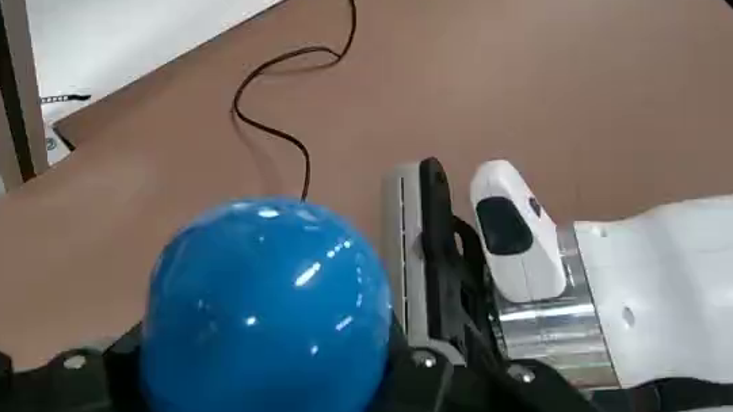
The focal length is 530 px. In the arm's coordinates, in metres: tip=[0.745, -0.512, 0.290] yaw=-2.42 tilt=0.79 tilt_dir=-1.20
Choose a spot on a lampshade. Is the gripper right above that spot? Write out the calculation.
Lampshade: pixel (264, 324)
Spot straight below the gripper: (282, 306)
Offset right in the picture ~ -0.017 m
Offset up in the picture ~ -0.020 m
Picture right, in the arm's axes = (cos(yaw), sin(yaw)) = (cos(-2.42), sin(-2.42)) = (-0.751, -0.661)
Picture up, in the arm's axes = (-sin(yaw), cos(yaw)) = (0.661, -0.751)
Move = offset right * picture right + offset up * picture up = -0.017 * (-0.751, -0.661) + (-0.020) * (0.661, -0.751) = (0.000, 0.026) m
Goal = tip + move = (0.745, -0.512) + (0.000, 0.026) = (0.745, -0.486) m
Length of the move = sqrt(0.000**2 + 0.026**2) = 0.026 m
Lined up (within 0.02 m)? 0.026 >= 0.02, so no
